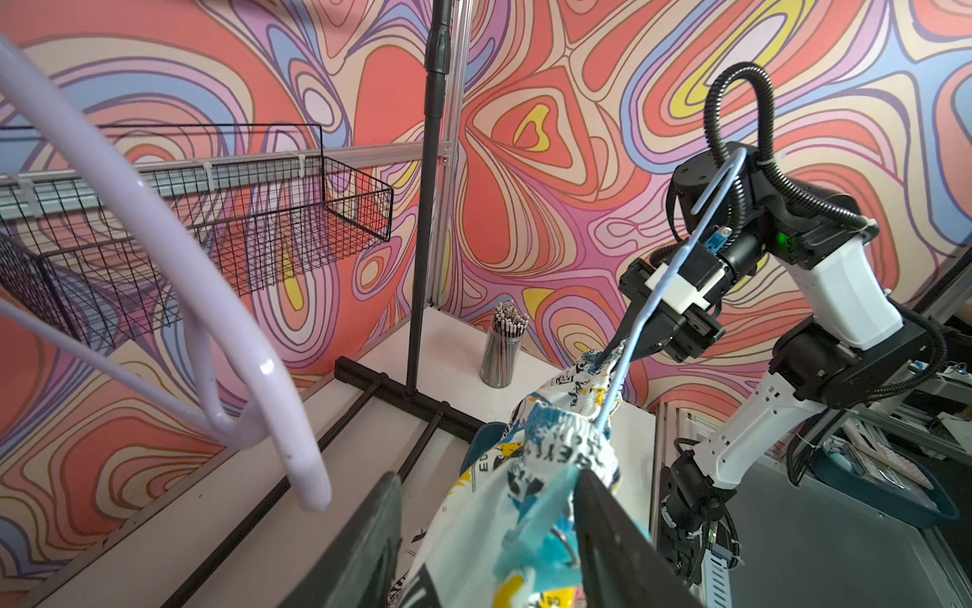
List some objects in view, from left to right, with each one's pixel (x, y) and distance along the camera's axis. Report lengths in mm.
1. black metal pole: [193, 582], 438 mm
2. black metal pole: [438, 49], 431 mm

